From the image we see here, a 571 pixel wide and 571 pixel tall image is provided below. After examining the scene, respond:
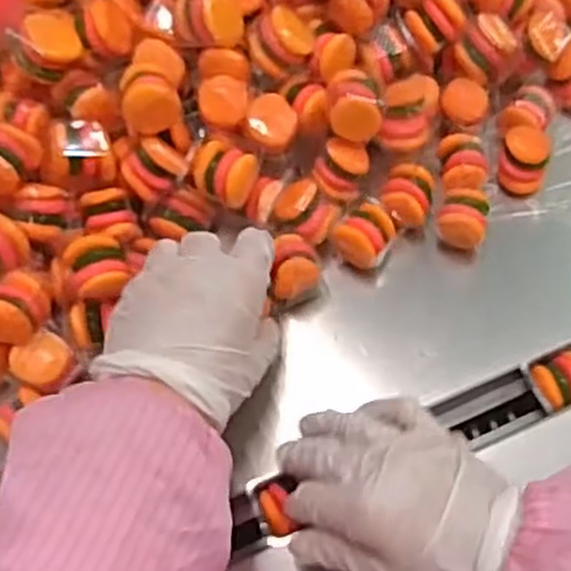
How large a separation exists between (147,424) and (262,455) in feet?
0.371

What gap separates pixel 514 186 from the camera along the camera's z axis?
1.611 ft

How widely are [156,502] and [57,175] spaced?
0.222 m

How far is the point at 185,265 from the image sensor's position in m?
0.404

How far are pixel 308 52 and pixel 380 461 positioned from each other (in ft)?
0.819

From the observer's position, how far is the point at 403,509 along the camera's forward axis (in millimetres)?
337

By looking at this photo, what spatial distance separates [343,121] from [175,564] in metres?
0.265

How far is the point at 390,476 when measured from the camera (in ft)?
1.147

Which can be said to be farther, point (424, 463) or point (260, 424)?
point (260, 424)

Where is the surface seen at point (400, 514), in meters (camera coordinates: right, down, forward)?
(0.051, 0.102, 0.336)

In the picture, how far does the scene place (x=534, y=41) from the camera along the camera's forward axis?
49.3 cm

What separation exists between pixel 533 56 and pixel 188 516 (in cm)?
35.1

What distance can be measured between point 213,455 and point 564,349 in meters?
0.223

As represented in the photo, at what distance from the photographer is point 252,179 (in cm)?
47.1

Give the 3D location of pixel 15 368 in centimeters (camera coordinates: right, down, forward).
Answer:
(-14.0, 4.7, 44.3)

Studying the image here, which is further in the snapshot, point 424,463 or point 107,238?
point 107,238

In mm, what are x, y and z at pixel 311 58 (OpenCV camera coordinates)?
(19, -128, 489)

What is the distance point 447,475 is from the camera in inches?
13.78

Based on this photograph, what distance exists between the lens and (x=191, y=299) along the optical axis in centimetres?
39.4

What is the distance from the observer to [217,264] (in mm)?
406
